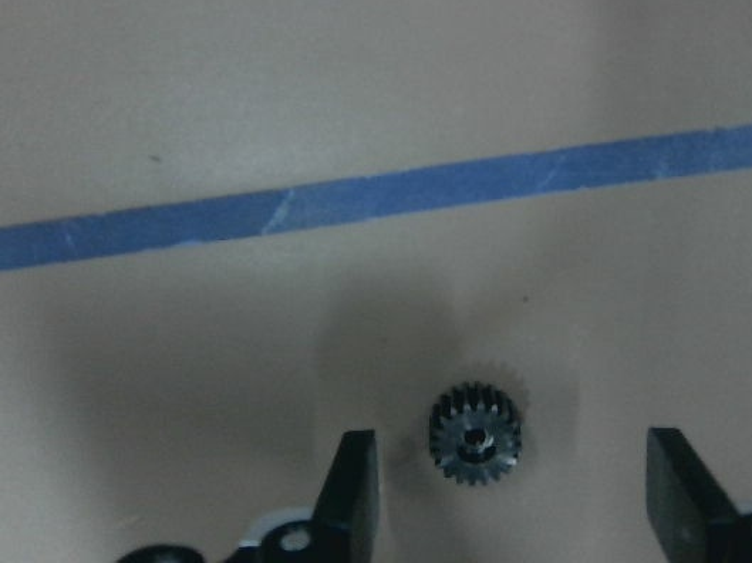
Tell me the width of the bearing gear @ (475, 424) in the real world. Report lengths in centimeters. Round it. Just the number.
2
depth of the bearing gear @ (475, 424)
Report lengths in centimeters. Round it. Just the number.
16
